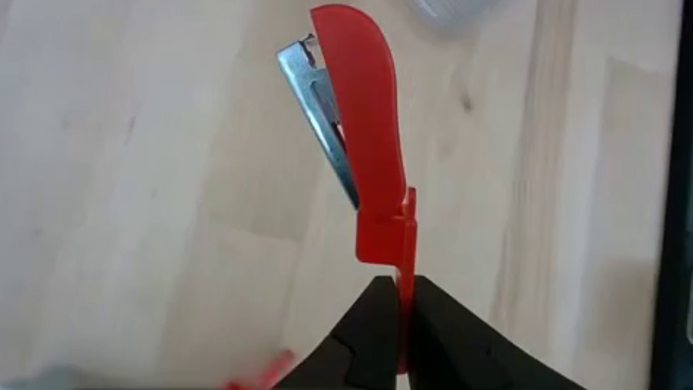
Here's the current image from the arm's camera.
Camera-to-red stapler at column 371, row 107 range?
[A] 0.10 metres [B] 0.05 metres
[A]
Camera-to-surface at column 627, row 84 range?
[A] 0.94 metres [B] 0.26 metres [C] 0.50 metres
[B]
Camera-to-surface at column 32, row 203 range?
[A] 0.71 metres [B] 0.19 metres [C] 0.30 metres [D] 0.46 metres
[B]
Camera-to-surface at column 582, row 22 range?
[A] 0.15 metres [B] 0.80 metres [C] 0.46 metres [D] 0.26 metres
[D]
Camera-to-surface at column 632, row 85 range?
[A] 0.13 metres [B] 0.54 metres [C] 0.06 metres [D] 0.26 metres
[D]
Camera-to-surface at column 422, row 85 range?
[A] 0.09 metres [B] 0.24 metres [C] 0.14 metres
[B]
